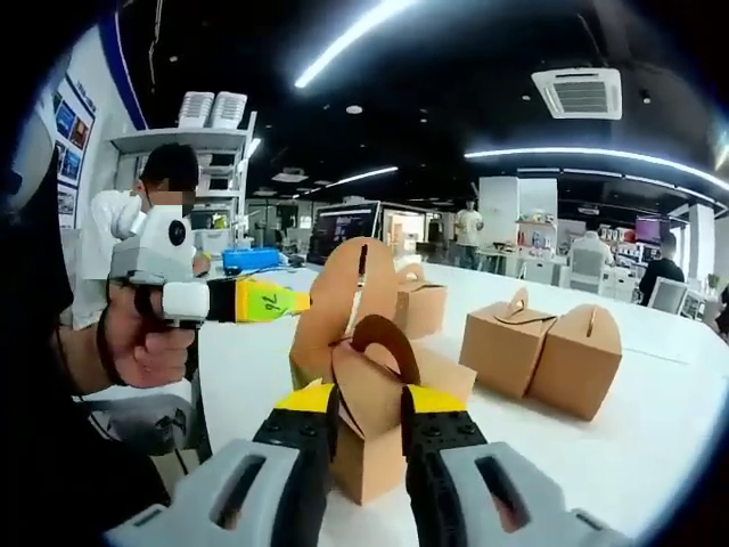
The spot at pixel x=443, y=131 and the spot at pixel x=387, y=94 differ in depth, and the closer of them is the spot at pixel x=387, y=94.
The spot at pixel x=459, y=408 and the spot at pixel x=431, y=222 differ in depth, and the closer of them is the spot at pixel x=459, y=408.
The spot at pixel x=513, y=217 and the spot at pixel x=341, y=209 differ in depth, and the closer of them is the spot at pixel x=341, y=209.
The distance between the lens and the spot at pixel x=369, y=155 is 4.36 metres.
